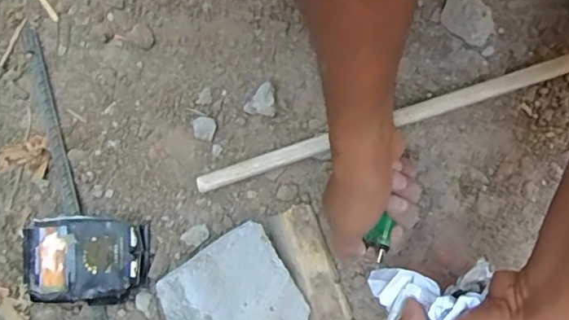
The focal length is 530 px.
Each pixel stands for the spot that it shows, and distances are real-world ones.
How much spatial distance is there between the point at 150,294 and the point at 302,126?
21.8cm

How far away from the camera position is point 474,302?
0.375 m

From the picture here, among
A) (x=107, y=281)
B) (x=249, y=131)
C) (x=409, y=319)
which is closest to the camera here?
(x=409, y=319)

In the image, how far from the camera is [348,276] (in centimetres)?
51.0

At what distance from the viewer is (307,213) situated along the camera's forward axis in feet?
1.674

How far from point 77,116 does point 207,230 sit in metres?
0.178

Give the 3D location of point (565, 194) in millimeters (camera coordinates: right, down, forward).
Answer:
(168, 21, 326)

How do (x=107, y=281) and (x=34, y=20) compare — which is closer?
(x=107, y=281)

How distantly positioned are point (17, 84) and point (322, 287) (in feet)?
1.218

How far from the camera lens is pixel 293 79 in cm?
55.0

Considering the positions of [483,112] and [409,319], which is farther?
[483,112]

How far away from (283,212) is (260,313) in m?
0.103

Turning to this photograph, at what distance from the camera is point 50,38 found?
0.554 meters

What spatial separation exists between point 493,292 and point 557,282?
0.052m

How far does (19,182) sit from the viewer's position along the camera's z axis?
0.525 meters

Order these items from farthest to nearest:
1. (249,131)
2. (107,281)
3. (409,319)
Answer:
(249,131) → (107,281) → (409,319)

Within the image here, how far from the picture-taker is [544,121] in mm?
545

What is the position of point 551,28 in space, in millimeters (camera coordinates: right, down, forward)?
(272, -134, 556)

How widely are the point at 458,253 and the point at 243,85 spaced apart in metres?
0.270

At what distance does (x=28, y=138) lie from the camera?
1.741 feet

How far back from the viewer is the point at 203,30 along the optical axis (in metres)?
0.560

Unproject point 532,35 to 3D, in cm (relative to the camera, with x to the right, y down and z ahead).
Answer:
(25.2, -12.7, 55.5)

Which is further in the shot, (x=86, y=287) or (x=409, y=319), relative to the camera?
(x=86, y=287)
